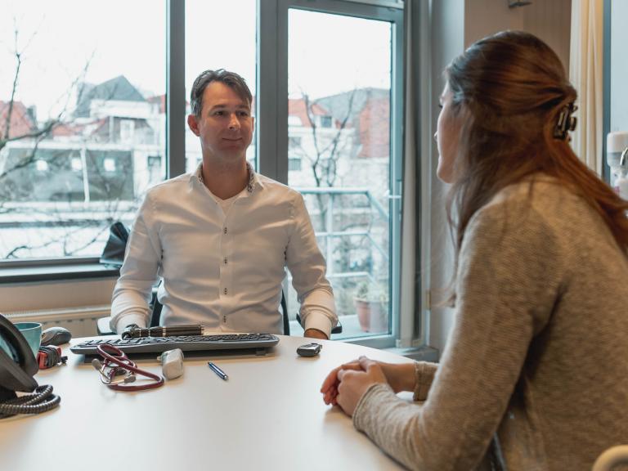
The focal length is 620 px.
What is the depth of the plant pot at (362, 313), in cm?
384.2
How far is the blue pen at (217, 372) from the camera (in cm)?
130.2
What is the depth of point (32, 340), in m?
1.31
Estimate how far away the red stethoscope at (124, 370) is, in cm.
127.7
